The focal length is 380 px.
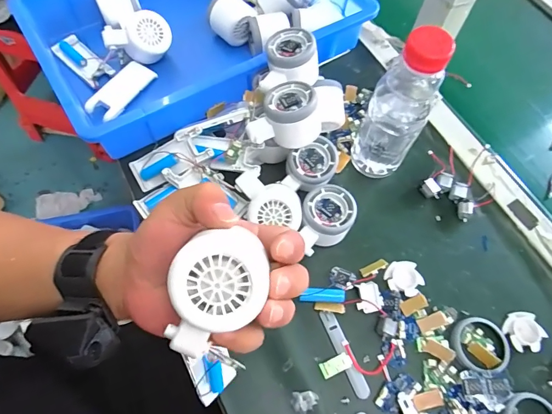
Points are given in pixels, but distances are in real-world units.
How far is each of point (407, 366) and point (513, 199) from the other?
10.10 inches

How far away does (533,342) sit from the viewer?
0.40 meters

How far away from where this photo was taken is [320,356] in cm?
39.4

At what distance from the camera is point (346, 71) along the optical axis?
0.57 meters

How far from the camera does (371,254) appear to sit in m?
0.45

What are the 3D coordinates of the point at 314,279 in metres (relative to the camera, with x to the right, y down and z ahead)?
(0.044, 0.083, 0.431)

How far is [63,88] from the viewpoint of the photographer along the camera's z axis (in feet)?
1.46

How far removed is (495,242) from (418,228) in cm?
9.1

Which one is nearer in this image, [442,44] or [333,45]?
[442,44]

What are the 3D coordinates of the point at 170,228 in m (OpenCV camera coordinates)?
(-0.070, 0.014, 0.250)

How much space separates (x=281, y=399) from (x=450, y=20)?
46.6 cm

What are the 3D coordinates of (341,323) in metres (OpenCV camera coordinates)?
(0.072, 0.127, 0.410)

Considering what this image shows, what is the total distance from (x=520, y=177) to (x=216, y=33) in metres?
0.48

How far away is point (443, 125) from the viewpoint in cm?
51.9

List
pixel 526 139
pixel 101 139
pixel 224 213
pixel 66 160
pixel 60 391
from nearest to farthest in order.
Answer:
pixel 224 213
pixel 60 391
pixel 101 139
pixel 526 139
pixel 66 160

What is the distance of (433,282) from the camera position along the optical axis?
438mm

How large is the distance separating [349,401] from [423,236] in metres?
0.21

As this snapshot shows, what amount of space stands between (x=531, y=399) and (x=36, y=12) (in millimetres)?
777

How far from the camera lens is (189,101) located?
0.45 metres

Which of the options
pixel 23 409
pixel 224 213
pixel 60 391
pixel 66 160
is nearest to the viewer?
pixel 224 213

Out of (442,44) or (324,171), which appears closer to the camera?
(442,44)

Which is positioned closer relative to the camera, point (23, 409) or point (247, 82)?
point (23, 409)

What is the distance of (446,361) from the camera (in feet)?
1.30
